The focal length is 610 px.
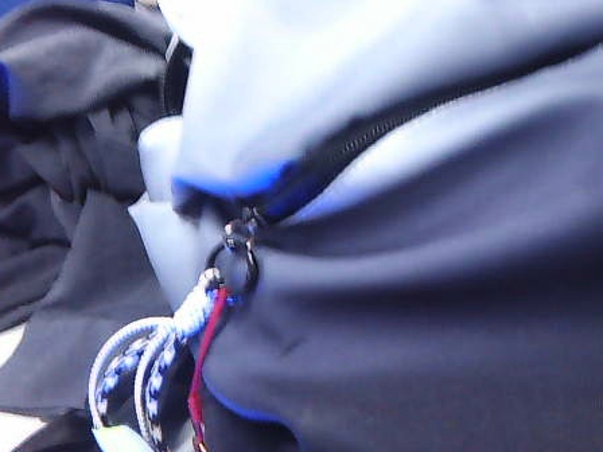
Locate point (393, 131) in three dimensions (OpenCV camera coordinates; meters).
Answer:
(0.031, -0.031, 0.202)

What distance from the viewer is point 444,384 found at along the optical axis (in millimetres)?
178

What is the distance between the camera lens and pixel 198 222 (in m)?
0.262

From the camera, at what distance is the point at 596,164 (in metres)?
0.169

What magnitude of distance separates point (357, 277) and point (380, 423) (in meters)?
0.047

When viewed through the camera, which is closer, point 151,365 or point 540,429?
point 540,429

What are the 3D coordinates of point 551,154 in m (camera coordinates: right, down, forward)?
(0.073, -0.021, 0.176)

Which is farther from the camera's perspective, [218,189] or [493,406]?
[218,189]

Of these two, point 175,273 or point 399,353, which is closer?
point 399,353

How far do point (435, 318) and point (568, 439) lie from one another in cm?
5.0

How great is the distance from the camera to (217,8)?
0.247 meters

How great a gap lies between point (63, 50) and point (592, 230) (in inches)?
14.52

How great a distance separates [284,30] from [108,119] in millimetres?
239

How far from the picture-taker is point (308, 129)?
211 mm

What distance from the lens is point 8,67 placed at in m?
0.404

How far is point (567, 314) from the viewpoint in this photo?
169mm

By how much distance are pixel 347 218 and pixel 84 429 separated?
0.204 m

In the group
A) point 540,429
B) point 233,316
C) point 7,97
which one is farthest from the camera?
point 7,97

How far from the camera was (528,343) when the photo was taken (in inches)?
6.73

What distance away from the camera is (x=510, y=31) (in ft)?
0.674

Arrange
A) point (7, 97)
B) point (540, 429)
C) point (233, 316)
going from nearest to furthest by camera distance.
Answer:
point (540, 429), point (233, 316), point (7, 97)

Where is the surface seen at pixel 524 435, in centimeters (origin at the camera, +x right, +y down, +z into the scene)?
(6.3, 5.9, 16.8)

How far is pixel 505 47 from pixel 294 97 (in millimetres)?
74
